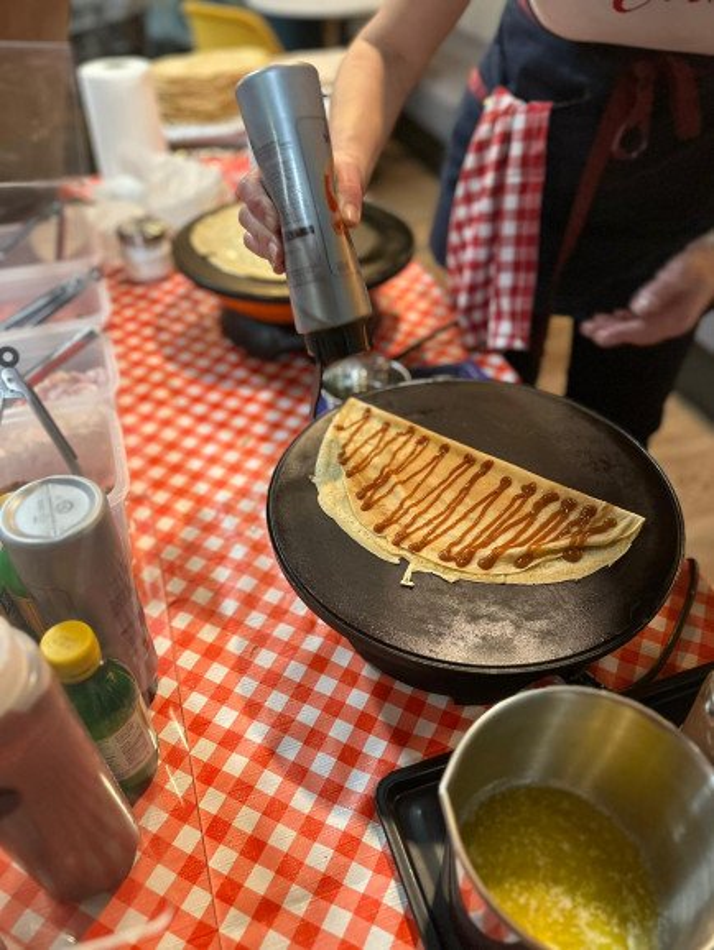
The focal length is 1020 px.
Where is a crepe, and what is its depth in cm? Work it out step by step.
Pixel: (459, 505)
Opposite edges: (318, 462), (621, 554)
Size in the image = √((621 - 318)² + (554 - 462)²) = 317 px
Actual size ≈ 30.2 cm
Distance from the camera = focal length · actual size / size in the image = 1020 · 30.2 / 317 = 97.2 cm
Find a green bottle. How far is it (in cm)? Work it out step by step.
Pixel: (104, 704)
Opposite edges: (60, 623), (148, 784)
Size in the image = √((148 - 60)² + (784 - 623)²) = 183 px
Actual size ≈ 14.2 cm
Distance from the camera = focal length · actual size / size in the image = 1020 · 14.2 / 183 = 79.1 cm
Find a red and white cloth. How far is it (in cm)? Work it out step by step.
Pixel: (499, 222)
Opposite edges: (486, 347), (509, 94)
Size in the image = √((509 - 486)² + (347 - 94)²) = 254 px
Actual size ≈ 33.5 cm
Distance from the camera = focal length · actual size / size in the image = 1020 · 33.5 / 254 = 134.5 cm
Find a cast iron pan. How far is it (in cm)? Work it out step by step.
Pixel: (482, 613)
Opposite edges: (285, 574), (680, 528)
Size in the image = √((680 - 285)² + (574 - 528)²) = 398 px
Actual size ≈ 34.5 cm
Distance from the camera = focal length · actual size / size in the image = 1020 · 34.5 / 398 = 88.4 cm
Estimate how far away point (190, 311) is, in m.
1.50
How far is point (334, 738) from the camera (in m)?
0.91
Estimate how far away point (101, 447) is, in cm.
102.4
